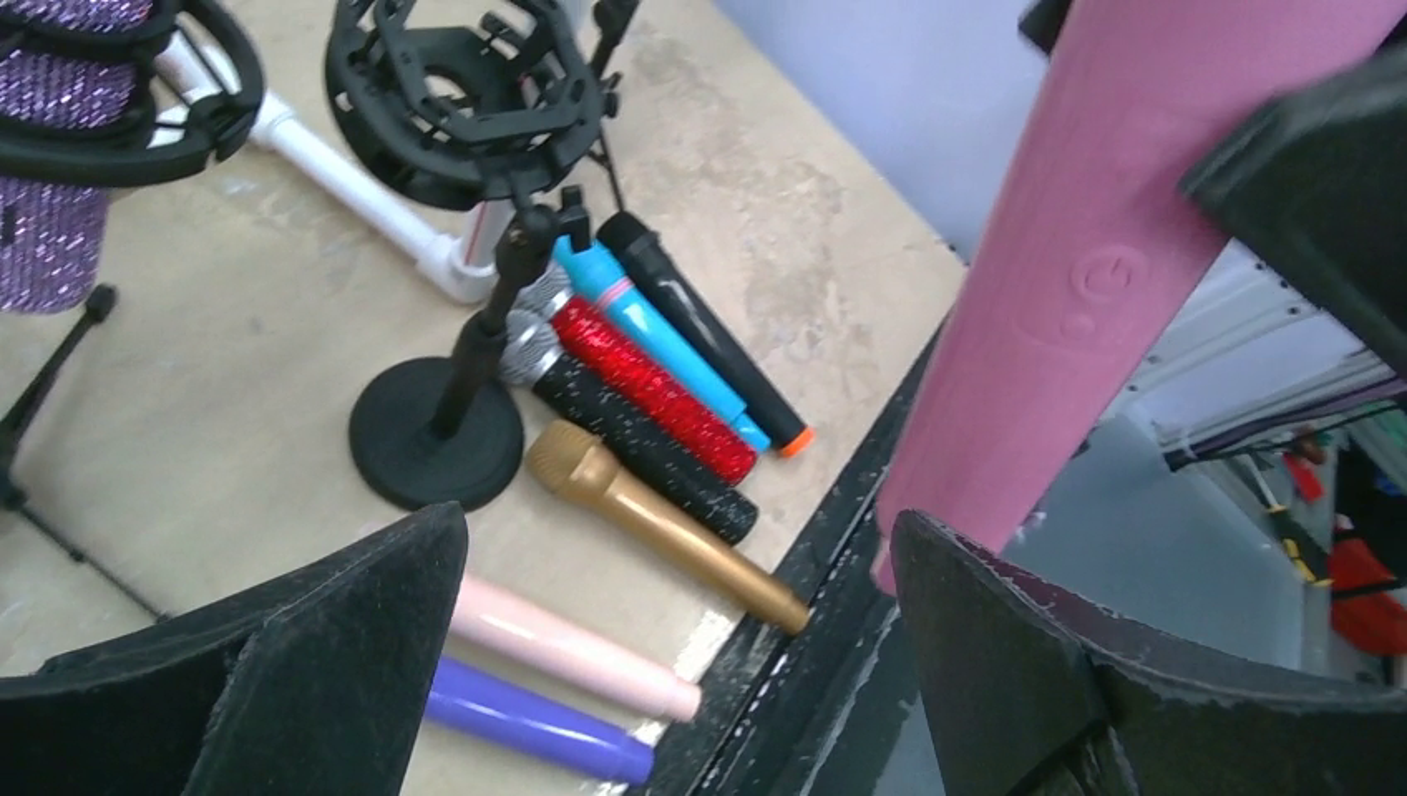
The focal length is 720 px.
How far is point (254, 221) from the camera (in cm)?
47.6
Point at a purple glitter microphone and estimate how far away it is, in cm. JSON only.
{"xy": [60, 92], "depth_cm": 17.9}
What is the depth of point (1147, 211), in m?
0.098
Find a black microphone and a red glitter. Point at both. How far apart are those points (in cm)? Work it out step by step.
Black microphone: pixel (632, 241), depth ~ 57.0 cm
Red glitter: pixel (598, 344), depth ~ 52.2 cm
Difference in the image plane ~ 8.8 cm
Depth difference = 57.0 - 52.2 = 4.8 cm
Distance = sqrt(difference in the image plane**2 + depth difference**2) = sqrt(8.8**2 + 4.8**2) = 10.0 cm
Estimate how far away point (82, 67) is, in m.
0.177
